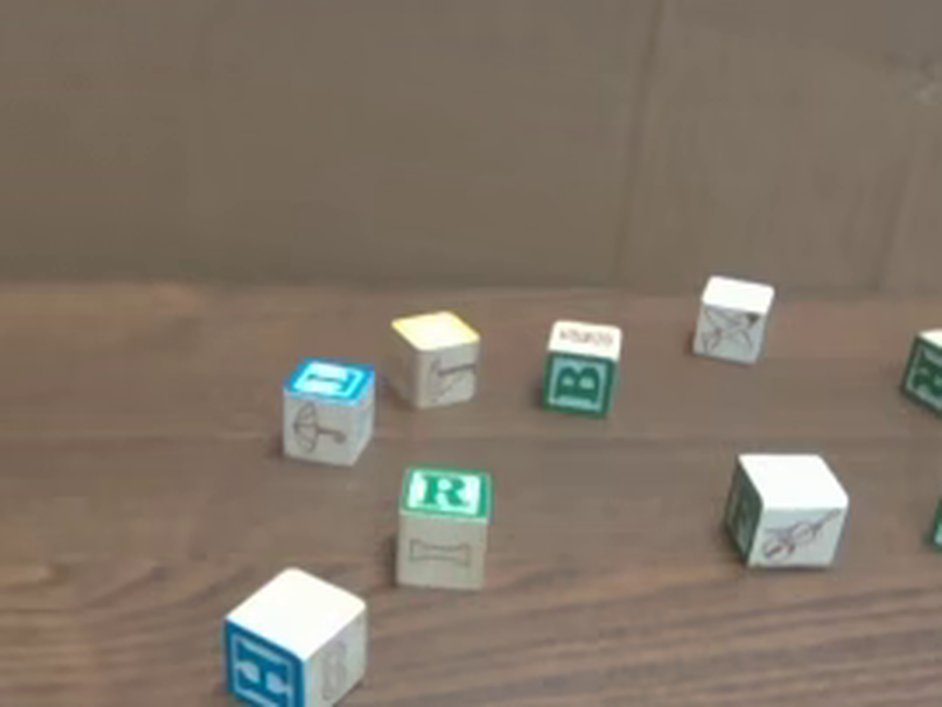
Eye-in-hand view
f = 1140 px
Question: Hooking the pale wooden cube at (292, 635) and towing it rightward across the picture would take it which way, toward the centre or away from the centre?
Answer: toward the centre

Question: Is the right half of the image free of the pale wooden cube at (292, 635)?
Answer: yes

